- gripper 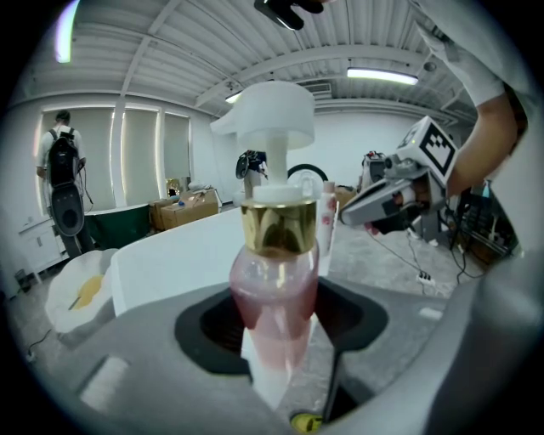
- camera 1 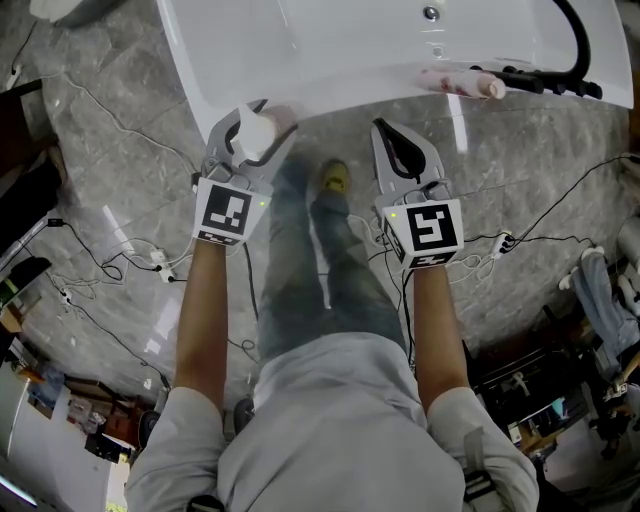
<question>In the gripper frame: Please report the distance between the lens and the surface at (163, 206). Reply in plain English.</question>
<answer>Its depth is about 168 centimetres.</answer>
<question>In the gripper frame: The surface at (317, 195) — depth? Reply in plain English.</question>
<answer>About 312 centimetres from the camera.</answer>
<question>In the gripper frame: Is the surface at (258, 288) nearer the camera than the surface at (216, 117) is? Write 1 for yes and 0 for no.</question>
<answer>1</answer>
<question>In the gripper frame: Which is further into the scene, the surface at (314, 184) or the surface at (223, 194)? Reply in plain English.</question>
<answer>My answer is the surface at (223, 194).</answer>
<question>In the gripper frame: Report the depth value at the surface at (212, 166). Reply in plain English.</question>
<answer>Depth: 325 centimetres.</answer>
